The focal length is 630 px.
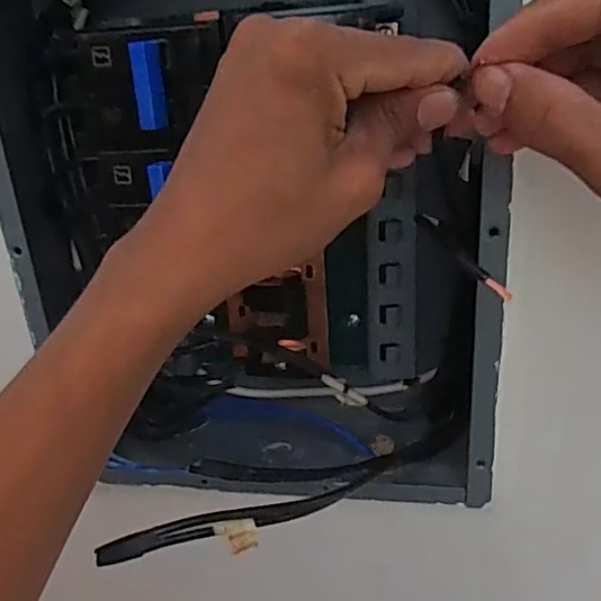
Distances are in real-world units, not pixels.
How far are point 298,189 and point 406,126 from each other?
2.20 inches

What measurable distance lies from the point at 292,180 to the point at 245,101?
0.094 ft

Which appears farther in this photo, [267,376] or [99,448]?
[267,376]

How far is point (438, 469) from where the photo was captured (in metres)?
0.379

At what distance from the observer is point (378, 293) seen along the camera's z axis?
37.1 cm

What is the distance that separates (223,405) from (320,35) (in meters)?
0.266

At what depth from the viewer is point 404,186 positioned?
1.140ft

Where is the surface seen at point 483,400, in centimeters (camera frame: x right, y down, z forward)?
(9.1, 5.0, 31.5)

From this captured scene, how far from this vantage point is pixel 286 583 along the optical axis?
3.888 feet

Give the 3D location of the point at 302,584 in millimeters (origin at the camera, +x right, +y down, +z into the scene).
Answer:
(3, 541, 1188)

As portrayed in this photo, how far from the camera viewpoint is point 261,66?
0.199 metres

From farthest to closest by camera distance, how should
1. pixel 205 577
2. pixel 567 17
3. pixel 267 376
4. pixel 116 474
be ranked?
pixel 205 577
pixel 267 376
pixel 116 474
pixel 567 17

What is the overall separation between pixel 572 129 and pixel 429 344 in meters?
0.200

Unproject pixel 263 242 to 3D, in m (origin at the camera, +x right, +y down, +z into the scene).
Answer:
(-0.012, -0.019, 0.213)

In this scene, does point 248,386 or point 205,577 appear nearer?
point 248,386

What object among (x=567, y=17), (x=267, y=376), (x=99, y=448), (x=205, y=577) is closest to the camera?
(x=567, y=17)

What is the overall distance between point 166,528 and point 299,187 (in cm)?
14.5

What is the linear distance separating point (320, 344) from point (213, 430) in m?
0.090

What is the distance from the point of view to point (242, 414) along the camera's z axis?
40.9 centimetres

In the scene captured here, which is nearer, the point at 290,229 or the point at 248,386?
the point at 290,229

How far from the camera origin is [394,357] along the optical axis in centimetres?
38.7

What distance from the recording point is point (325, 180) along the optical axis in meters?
0.211

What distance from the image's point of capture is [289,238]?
0.717 feet
